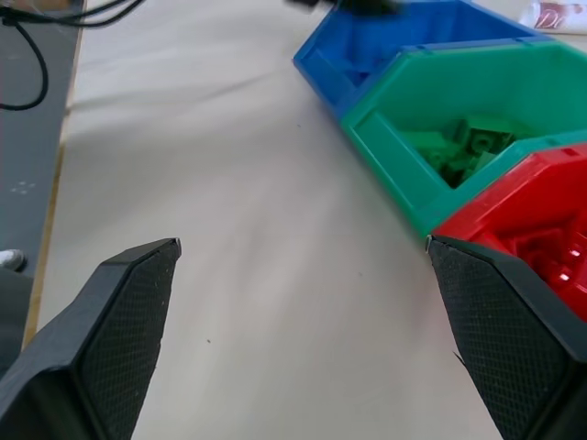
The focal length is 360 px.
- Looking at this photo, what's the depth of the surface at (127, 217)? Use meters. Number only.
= 0.232
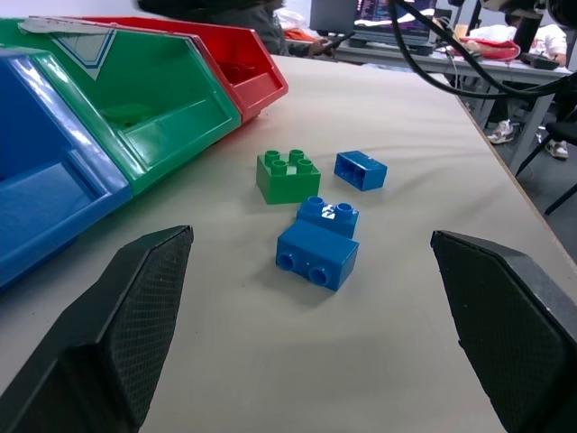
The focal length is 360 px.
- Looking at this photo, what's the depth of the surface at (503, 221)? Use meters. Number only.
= 0.227
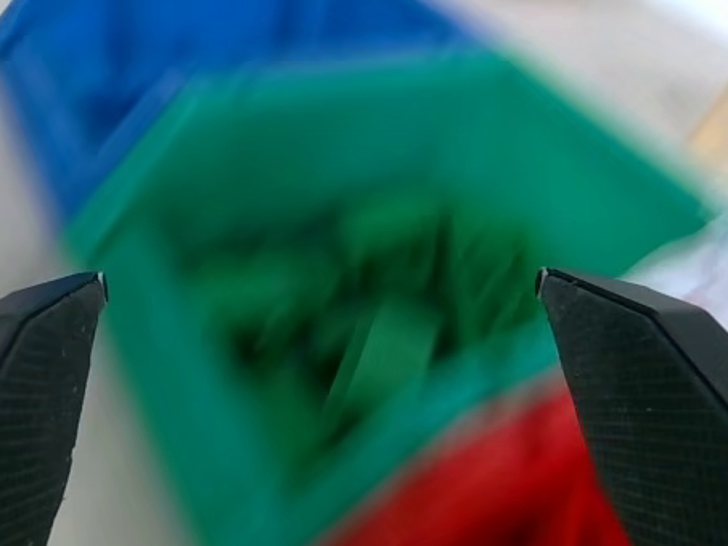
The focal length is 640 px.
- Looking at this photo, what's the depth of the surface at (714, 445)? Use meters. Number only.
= 0.067
